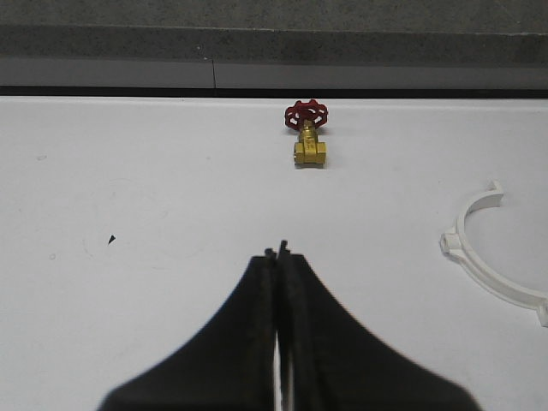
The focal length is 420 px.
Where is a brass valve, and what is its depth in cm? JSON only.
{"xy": [305, 117], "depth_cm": 49.2}
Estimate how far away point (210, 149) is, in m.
0.491
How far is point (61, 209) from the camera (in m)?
0.422
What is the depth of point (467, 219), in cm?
42.8
